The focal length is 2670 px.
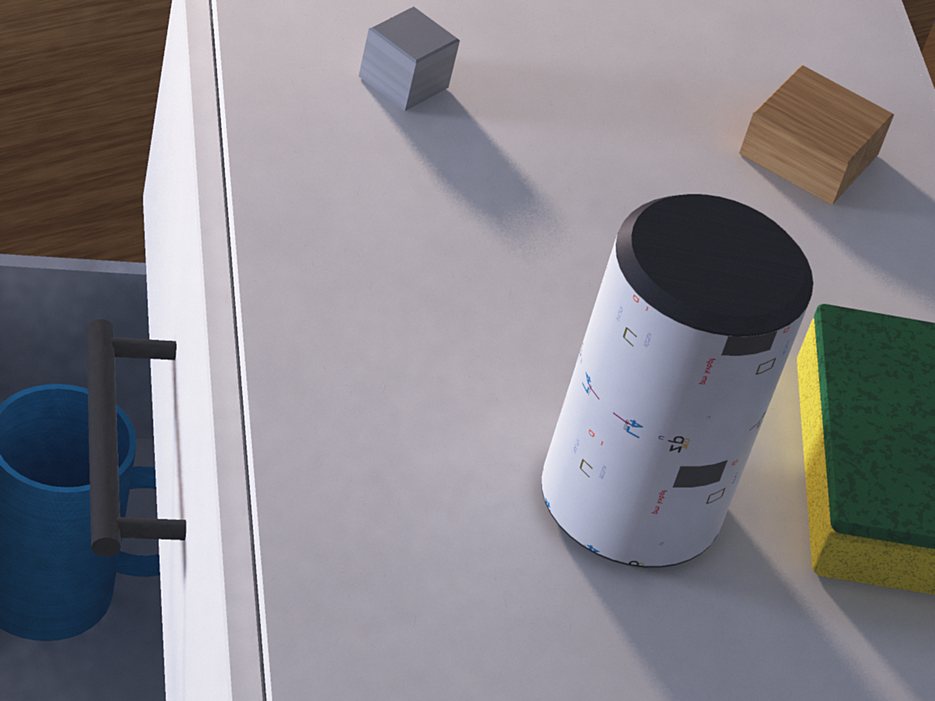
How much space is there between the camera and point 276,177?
103.6cm

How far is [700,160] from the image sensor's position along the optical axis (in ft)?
3.592

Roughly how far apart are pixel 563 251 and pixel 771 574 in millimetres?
170

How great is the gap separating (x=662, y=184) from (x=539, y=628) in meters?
0.248

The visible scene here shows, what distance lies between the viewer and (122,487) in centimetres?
119.2

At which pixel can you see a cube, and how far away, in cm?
[408,58], 106.3 cm

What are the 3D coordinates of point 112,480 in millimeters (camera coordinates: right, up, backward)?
(-134, -49, -1011)

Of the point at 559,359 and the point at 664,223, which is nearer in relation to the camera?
the point at 664,223

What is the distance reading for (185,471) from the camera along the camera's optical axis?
101.8 centimetres

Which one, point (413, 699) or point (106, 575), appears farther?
point (106, 575)

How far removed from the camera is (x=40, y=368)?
1298mm

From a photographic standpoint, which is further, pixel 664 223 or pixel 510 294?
pixel 510 294

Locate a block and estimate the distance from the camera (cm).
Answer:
[816, 134], 108.4 cm

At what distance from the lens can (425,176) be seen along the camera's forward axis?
105.4 cm

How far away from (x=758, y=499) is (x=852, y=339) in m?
0.074

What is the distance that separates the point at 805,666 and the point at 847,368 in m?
0.124

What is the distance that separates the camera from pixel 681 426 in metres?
0.873

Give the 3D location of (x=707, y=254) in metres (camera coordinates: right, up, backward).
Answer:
(0.078, 0.031, -0.863)

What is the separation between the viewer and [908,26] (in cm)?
119.2
